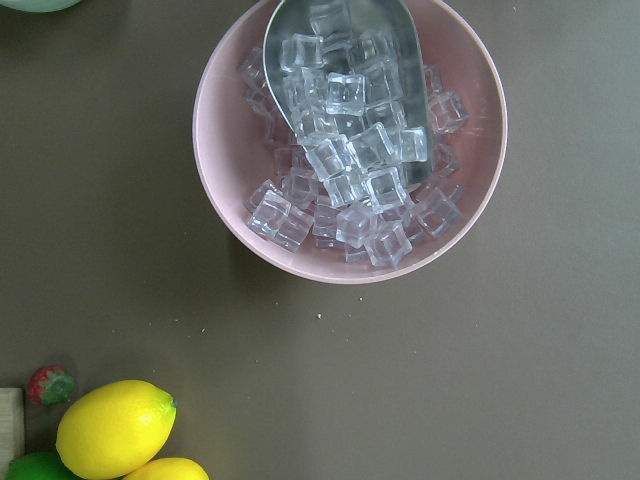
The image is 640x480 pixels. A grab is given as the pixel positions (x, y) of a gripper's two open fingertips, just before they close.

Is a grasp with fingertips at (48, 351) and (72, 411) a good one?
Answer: Yes

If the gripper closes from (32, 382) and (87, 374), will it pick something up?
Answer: Yes

